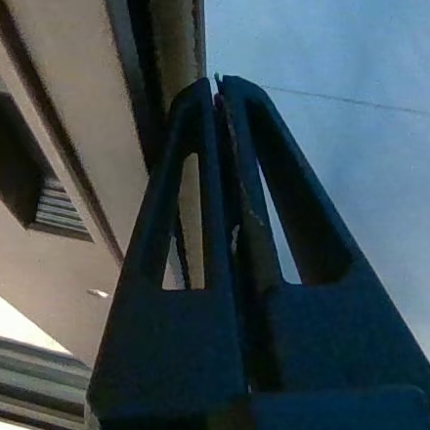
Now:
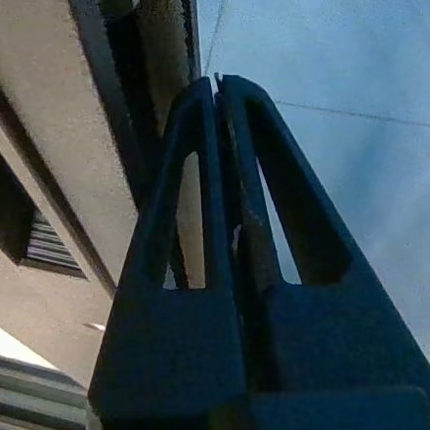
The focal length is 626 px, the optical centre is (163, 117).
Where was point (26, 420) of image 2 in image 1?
out of view
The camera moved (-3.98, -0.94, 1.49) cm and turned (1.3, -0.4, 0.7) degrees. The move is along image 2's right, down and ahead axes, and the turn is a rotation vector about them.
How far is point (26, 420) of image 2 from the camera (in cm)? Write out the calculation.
Same point in image 1: out of view, so can't triangulate
Estimated depth ≈ 104.8 cm
